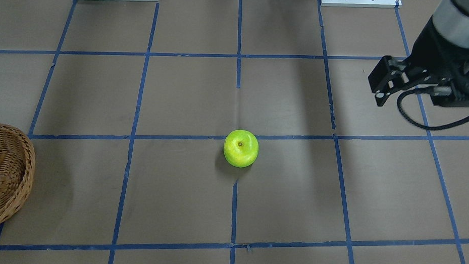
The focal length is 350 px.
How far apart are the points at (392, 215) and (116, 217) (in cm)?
59.9
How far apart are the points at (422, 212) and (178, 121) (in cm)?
60.4
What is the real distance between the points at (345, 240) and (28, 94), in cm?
83.6
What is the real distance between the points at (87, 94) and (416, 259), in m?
0.856
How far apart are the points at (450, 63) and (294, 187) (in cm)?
48.4
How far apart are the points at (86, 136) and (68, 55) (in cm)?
25.1
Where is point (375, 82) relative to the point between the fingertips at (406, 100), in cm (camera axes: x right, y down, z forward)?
-6.6, -2.9, -5.1
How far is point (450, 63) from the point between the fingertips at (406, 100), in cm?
15.0
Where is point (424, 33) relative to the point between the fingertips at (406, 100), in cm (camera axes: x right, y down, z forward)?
-2.9, -8.9, -12.6
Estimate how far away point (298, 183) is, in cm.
80.2
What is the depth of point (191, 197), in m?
0.778
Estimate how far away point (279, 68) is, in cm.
95.3
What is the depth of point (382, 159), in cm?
83.9
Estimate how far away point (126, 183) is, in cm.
78.6
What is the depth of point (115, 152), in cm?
82.3
